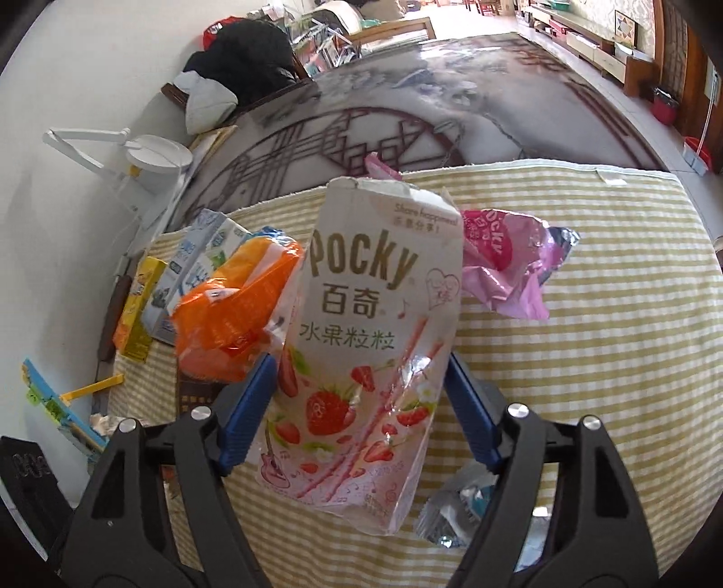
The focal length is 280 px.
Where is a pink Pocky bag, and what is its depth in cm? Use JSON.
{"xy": [362, 364], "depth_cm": 9.4}
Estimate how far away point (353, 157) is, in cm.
27.3
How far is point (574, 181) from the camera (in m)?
0.162
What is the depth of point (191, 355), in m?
0.137
